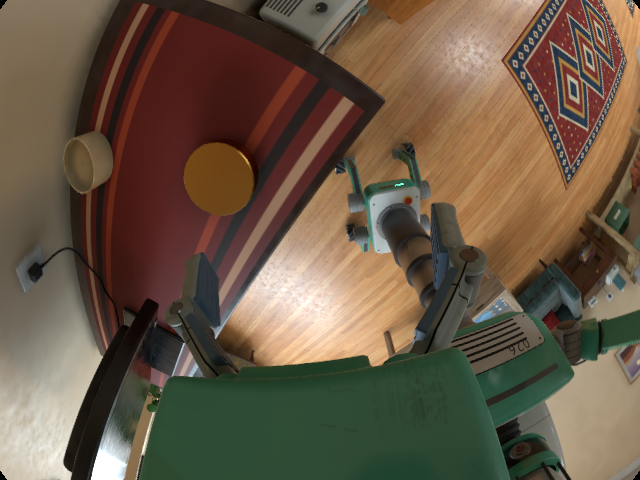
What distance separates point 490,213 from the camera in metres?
1.45

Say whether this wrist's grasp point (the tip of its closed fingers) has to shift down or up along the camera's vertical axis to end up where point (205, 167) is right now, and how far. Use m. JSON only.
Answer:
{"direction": "up", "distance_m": 0.090}

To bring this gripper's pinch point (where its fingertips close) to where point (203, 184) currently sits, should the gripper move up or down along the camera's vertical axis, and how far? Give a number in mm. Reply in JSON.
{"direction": "up", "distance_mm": 72}

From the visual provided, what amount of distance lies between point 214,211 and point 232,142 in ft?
0.30

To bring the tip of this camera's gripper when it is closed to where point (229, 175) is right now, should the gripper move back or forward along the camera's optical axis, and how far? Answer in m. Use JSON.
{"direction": "forward", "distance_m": 0.135}

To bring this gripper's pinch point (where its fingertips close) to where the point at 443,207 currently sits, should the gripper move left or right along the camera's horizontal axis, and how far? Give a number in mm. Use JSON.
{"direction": "right", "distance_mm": 63}

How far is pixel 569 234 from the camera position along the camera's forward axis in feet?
5.18

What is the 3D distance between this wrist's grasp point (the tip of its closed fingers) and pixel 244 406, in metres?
0.10

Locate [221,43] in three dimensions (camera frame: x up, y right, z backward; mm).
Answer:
(236, -118, -199)

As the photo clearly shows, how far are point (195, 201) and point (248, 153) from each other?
0.307 ft

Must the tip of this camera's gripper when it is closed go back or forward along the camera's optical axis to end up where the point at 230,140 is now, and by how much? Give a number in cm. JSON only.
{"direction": "forward", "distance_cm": 13.3}

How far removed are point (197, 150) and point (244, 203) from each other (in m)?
0.09

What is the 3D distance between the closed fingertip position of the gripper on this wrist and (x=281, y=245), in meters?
1.46

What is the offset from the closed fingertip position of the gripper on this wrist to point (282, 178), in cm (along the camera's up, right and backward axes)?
(8.3, -4.7, -17.4)

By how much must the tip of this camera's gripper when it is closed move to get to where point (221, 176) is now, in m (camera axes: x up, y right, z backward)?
(0.079, -0.116, -0.135)

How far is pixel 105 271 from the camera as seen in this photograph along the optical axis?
1.271 feet

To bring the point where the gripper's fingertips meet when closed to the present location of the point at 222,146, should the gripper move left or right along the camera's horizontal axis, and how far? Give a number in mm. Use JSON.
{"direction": "left", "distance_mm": 109}

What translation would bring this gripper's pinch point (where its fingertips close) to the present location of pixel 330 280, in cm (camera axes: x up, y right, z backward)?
(-29.6, 8.0, -161.0)

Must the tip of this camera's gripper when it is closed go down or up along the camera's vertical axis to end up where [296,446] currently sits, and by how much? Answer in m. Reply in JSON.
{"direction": "down", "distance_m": 0.032}

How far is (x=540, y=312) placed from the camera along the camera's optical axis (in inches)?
61.97
